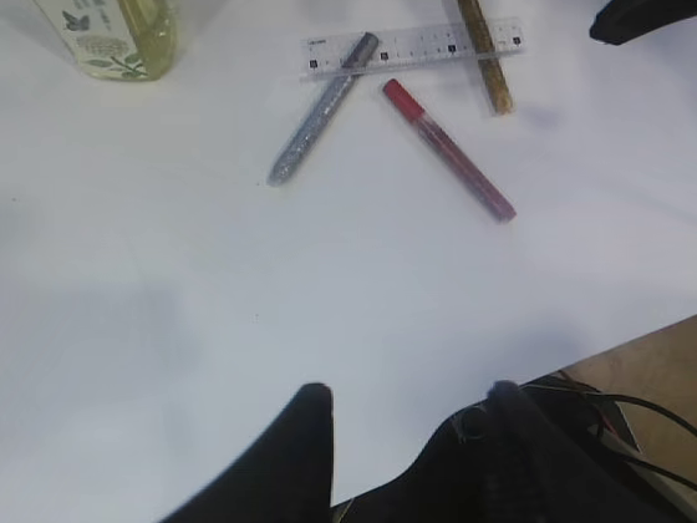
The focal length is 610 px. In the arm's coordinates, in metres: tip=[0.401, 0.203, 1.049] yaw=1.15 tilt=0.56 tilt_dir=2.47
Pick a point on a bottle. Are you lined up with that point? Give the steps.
Bottle: at (106, 28)
Where the gripper would land: (334, 385)
Gap right in the picture: about -0.137 m
Gap up in the picture: about 0.198 m
Picture right, in the arm's axes = (cos(yaw), sin(yaw)) = (cos(1.15), sin(1.15)) = (0.408, 0.913)
Picture up, in the arm's axes = (-sin(yaw), cos(yaw)) = (-0.913, 0.408)
Move = gap right * picture right + gap up * picture up = -0.137 * (0.408, 0.913) + 0.198 * (-0.913, 0.408) = (-0.237, -0.044) m
New position = tip + move = (0.401, 0.203) + (-0.237, -0.044) = (0.164, 0.159) m
Distance to move = sqrt((-0.237)^2 + (-0.044)^2) = 0.241 m
Lined up (within 0.02 m)? 0.241 >= 0.02, so no
